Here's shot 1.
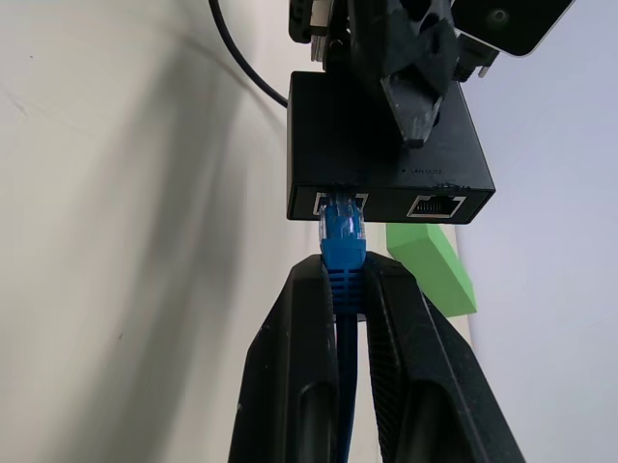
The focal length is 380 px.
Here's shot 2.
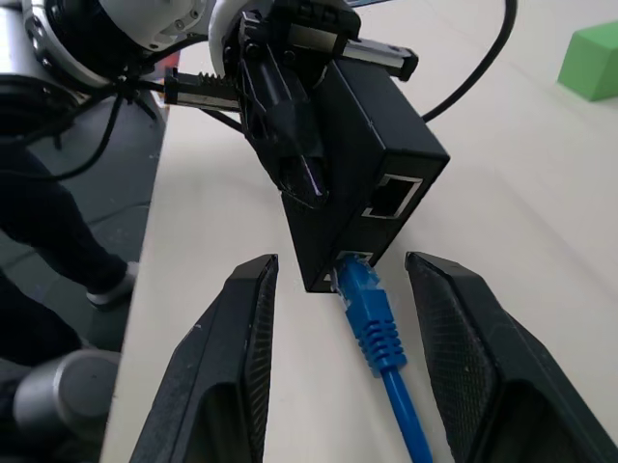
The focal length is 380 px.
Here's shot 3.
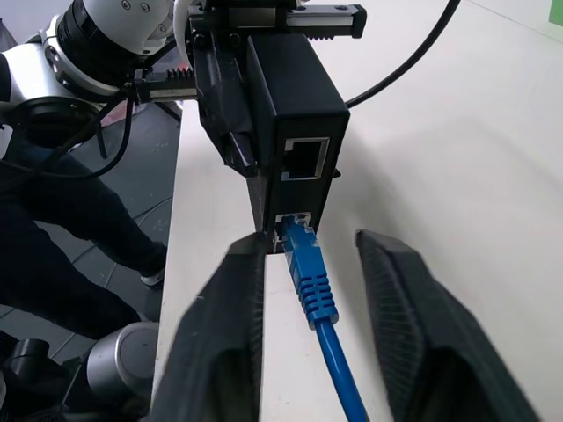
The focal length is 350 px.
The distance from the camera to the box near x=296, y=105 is 3.8 inches.
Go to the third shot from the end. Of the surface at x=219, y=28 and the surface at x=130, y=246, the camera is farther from the surface at x=219, y=28.
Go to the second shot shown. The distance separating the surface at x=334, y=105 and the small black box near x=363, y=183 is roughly 1.1 inches.
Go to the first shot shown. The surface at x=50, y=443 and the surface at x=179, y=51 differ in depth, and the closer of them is the surface at x=50, y=443.
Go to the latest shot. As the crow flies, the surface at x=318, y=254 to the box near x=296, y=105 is 1.8 inches.
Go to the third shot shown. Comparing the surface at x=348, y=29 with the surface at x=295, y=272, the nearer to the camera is the surface at x=295, y=272.
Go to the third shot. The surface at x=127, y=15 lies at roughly 7.8 inches from the camera.
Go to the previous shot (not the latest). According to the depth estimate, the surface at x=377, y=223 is 4.4 inches from the camera.
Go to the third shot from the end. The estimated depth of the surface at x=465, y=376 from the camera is 2.4 inches.
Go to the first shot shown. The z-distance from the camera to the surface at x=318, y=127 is 4.1 inches.
